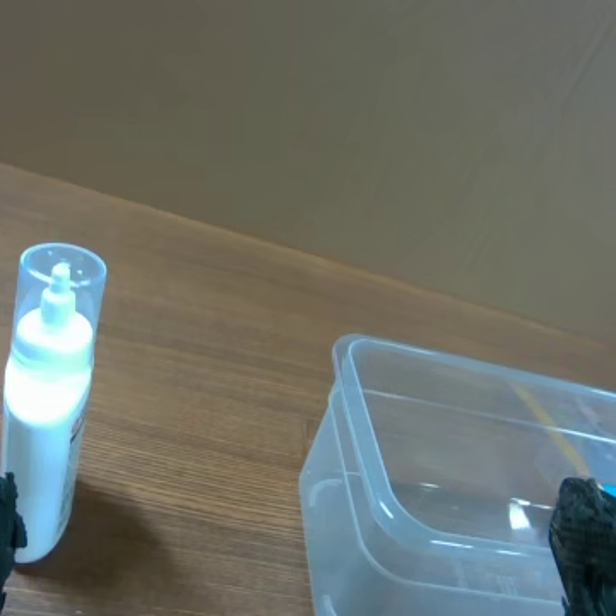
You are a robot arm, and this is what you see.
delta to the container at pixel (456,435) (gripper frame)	right: 10.4 cm, down: 15.0 cm, forward: 20.5 cm
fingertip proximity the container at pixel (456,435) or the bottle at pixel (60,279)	the bottle
